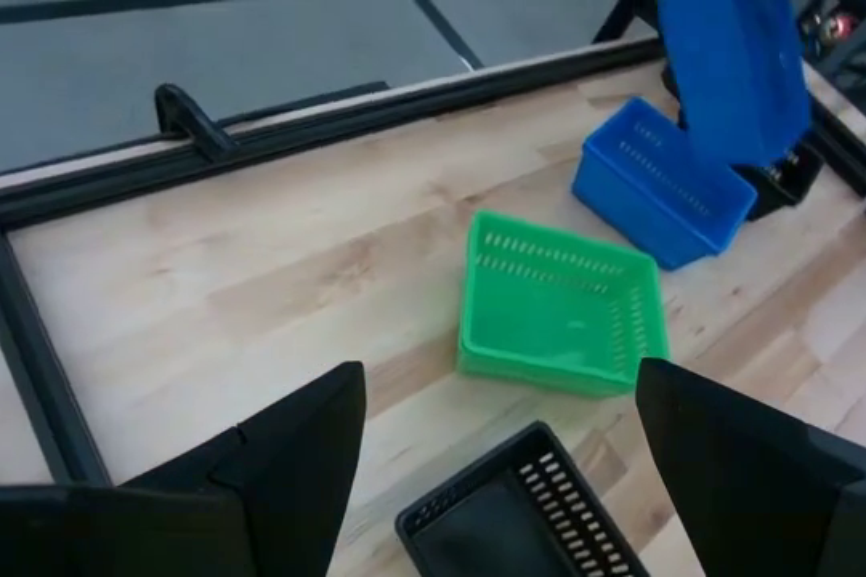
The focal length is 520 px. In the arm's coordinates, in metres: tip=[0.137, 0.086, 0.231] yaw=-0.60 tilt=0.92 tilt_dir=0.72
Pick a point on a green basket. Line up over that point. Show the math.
Green basket: at (562, 322)
Where the gripper would land: (342, 522)
Error right in the picture: about 0.161 m
Error up in the picture: about 0.158 m
Picture right, in the arm's axes = (cos(yaw), sin(yaw)) = (cos(-0.60), sin(-0.60)) = (0.825, -0.565)
Picture up, in the arm's axes = (-sin(yaw), cos(yaw)) = (0.565, 0.825)
Move = error right * picture right + error up * picture up = 0.161 * (0.825, -0.565) + 0.158 * (0.565, 0.825) = (0.222, 0.039) m
Goal = tip + move = (0.137, 0.086) + (0.222, 0.039) = (0.359, 0.125) m
Length of the move = sqrt(0.222^2 + 0.039^2) = 0.225 m
Lined up to begin with (within 0.02 m)? 0.225 >= 0.02, so no
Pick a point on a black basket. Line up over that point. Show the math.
Black basket: at (510, 521)
Where the gripper would land: (342, 522)
Error right in the picture: about 0.110 m
Error up in the picture: about 0.005 m
Picture right, in the arm's axes = (cos(yaw), sin(yaw)) = (cos(-0.60), sin(-0.60)) = (0.825, -0.565)
Picture up, in the arm's axes = (-sin(yaw), cos(yaw)) = (0.565, 0.825)
Move = error right * picture right + error up * picture up = 0.110 * (0.825, -0.565) + 0.005 * (0.565, 0.825) = (0.094, -0.058) m
Goal = tip + move = (0.137, 0.086) + (0.094, -0.058) = (0.231, 0.028) m
Length of the move = sqrt(0.094^2 + (-0.058)^2) = 0.110 m
Lined up to begin with (within 0.02 m)? 0.110 >= 0.02, so no
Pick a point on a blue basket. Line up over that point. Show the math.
Blue basket: at (732, 40)
Where the gripper would land: (342, 522)
Error right in the picture: about 0.255 m
Error up in the picture: about 0.356 m
Picture right, in the arm's axes = (cos(yaw), sin(yaw)) = (cos(-0.60), sin(-0.60)) = (0.825, -0.565)
Picture up, in the arm's axes = (-sin(yaw), cos(yaw)) = (0.565, 0.825)
Move = error right * picture right + error up * picture up = 0.255 * (0.825, -0.565) + 0.356 * (0.565, 0.825) = (0.412, 0.150) m
Goal = tip + move = (0.137, 0.086) + (0.412, 0.150) = (0.549, 0.236) m
Length of the move = sqrt(0.412^2 + 0.150^2) = 0.438 m
Lined up to begin with (within 0.02 m)? 0.438 >= 0.02, so no
